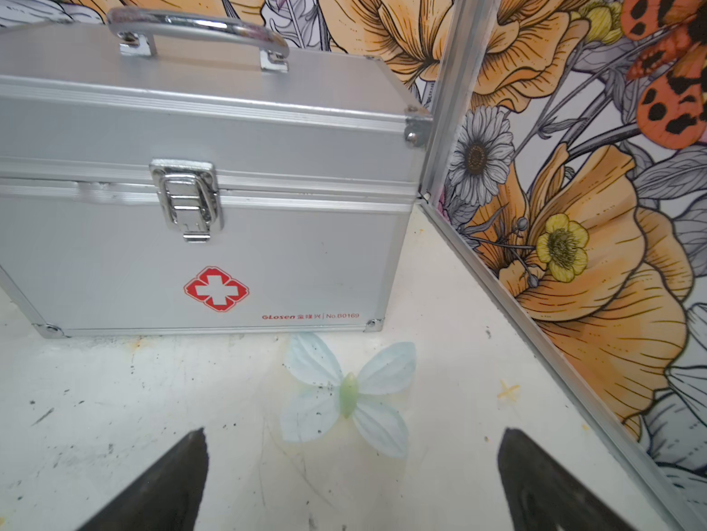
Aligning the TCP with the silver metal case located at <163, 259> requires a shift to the left.
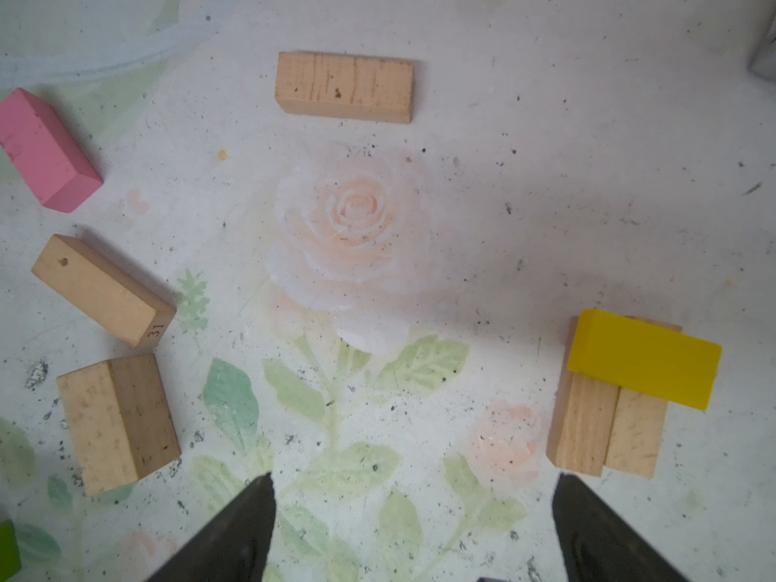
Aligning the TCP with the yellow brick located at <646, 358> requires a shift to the right.
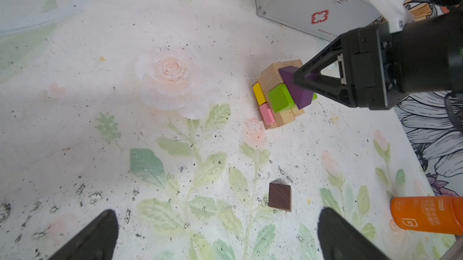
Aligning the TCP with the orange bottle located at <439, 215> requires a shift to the right.
